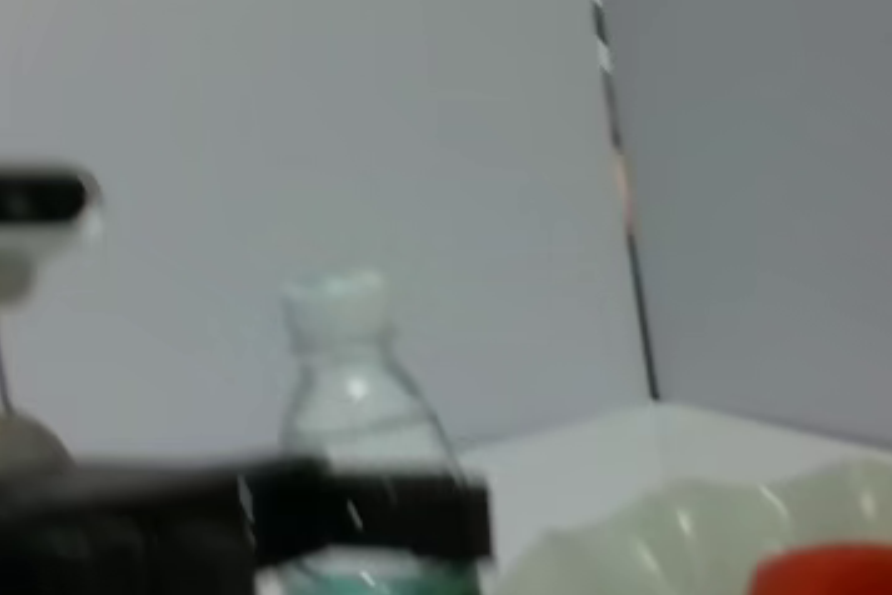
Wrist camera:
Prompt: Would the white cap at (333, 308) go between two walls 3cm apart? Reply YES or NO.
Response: YES

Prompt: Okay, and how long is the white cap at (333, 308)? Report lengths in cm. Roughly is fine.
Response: 3cm

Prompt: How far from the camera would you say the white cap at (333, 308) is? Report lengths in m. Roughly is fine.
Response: 0.44m

